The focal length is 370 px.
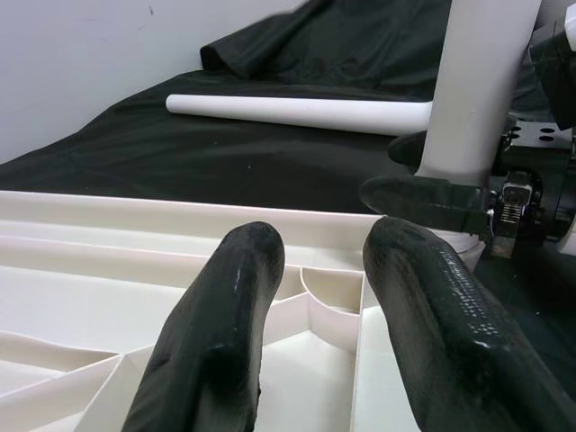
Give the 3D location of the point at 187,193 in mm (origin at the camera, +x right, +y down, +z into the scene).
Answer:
(-98, -21, 352)

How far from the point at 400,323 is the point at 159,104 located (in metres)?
0.60

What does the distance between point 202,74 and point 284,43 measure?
0.568ft

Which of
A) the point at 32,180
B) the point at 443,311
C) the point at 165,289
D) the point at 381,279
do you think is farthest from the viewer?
the point at 32,180

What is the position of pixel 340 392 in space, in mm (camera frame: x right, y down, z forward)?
(23, 81, 166)

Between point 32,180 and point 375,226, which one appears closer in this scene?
point 375,226

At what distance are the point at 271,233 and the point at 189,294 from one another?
31mm

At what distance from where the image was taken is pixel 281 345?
19.0cm

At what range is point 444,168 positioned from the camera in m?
0.20

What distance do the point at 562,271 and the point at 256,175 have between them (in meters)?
0.26

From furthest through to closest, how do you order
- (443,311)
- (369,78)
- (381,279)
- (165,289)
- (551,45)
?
1. (369,78)
2. (165,289)
3. (551,45)
4. (381,279)
5. (443,311)

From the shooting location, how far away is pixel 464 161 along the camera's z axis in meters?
0.19

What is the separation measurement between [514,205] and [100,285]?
0.23m

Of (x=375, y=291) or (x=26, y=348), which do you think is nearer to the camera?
(x=375, y=291)

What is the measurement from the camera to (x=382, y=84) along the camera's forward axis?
575 mm

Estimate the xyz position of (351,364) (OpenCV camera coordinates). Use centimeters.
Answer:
(2.9, 7.1, 17.5)

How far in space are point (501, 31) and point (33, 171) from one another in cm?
49.0

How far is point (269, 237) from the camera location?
91mm

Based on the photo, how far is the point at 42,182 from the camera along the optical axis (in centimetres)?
41.7

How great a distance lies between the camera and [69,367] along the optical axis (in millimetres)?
181

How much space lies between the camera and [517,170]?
0.17 meters

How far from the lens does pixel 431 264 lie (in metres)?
0.07
